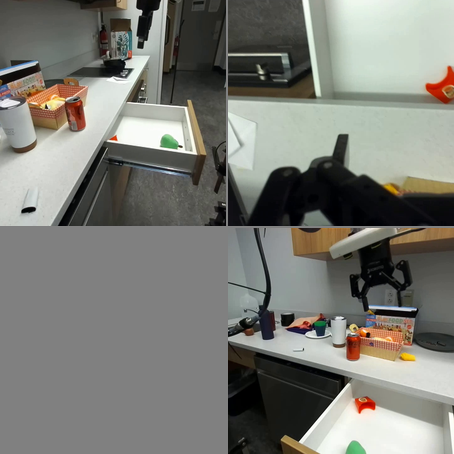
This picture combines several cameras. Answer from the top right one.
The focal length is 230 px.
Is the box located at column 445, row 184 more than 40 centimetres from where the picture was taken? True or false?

True

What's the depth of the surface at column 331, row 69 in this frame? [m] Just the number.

0.632

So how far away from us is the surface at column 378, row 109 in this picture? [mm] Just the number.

462

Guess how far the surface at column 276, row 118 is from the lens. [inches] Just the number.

21.4

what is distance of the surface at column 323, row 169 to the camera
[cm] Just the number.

11.3

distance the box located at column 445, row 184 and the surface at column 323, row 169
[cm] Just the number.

44.9

